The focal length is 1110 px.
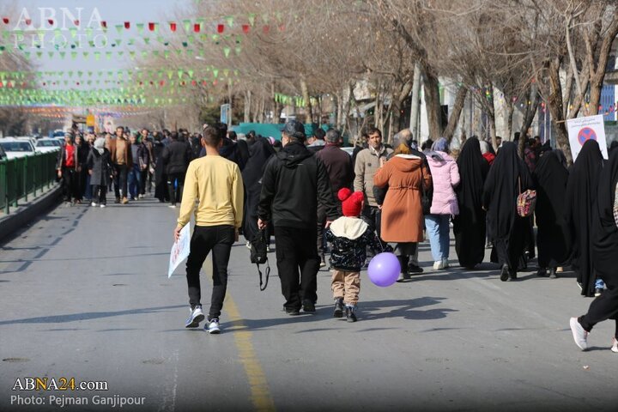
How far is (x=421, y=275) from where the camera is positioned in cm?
1376

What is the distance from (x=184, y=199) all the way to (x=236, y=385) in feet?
7.68

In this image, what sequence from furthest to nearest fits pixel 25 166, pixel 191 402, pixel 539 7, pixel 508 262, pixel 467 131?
pixel 467 131, pixel 25 166, pixel 539 7, pixel 508 262, pixel 191 402

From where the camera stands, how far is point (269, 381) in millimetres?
7523

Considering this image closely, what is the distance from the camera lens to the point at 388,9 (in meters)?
24.1

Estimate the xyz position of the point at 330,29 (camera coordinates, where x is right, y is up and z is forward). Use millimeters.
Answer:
(584, 4709, 29688)

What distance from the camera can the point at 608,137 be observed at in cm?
3120

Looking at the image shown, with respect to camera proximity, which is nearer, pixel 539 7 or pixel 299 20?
pixel 539 7

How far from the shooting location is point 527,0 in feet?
67.2

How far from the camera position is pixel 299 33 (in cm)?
2945

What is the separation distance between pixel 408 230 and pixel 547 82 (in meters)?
14.0

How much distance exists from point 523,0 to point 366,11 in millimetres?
5680

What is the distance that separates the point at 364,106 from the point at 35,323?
5407cm

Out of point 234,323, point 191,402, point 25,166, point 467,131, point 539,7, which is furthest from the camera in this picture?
point 467,131

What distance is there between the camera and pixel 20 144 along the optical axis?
3981 cm

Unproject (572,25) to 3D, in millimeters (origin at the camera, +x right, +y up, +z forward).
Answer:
(4344, 2983, 18359)

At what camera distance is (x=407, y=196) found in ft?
42.3

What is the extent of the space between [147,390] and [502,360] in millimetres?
2772

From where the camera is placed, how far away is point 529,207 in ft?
43.6

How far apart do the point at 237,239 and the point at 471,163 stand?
5.41 m

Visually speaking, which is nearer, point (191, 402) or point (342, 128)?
point (191, 402)

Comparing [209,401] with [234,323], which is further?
[234,323]

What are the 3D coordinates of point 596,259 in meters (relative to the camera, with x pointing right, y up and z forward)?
(2.23, -0.41, 8.59)
